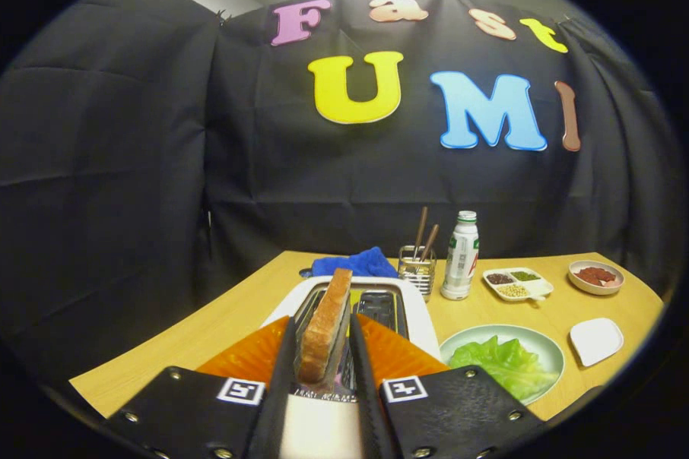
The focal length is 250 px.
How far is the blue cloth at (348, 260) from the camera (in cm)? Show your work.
Physical size: about 16.4 cm
Edges: (314, 260), (389, 262)
Size in pixels = sqrt((389 - 314)^2 + (262 - 260)^2) = 75 px
Distance = focal length * physical size / size in pixels = 250 * 16.4 / 75 = 54.7 cm
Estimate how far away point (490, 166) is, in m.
0.61
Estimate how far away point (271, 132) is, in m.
0.80
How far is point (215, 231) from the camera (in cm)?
96.6
